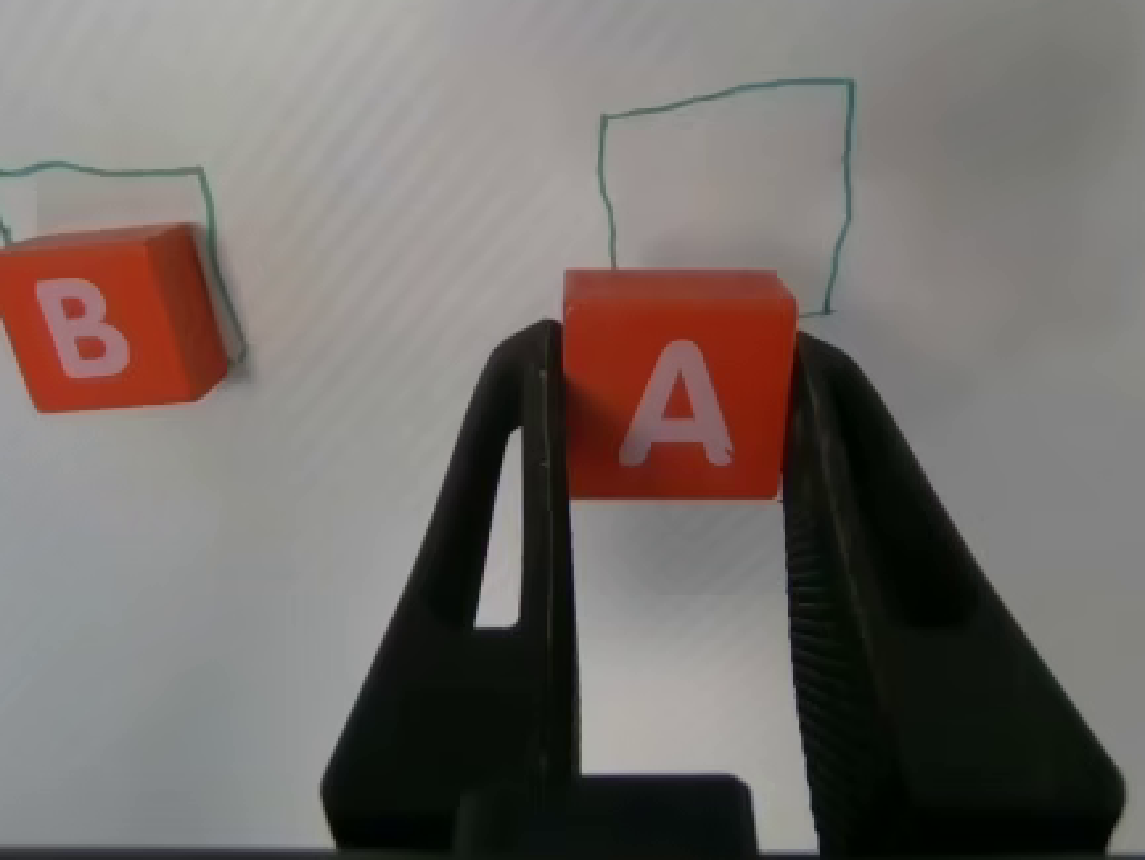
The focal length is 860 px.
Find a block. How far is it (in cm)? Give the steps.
Pixel: (675, 337)
Edges: (567, 385), (789, 385)
Span in pixels = 789 - 567 = 222 px
Real span ≈ 2.8 cm
Depth = focal length × real span / span in pixels = 860 × 2.8 / 222 = 10.8 cm
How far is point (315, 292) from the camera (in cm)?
15.6
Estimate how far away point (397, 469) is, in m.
0.169
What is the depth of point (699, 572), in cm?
17.7
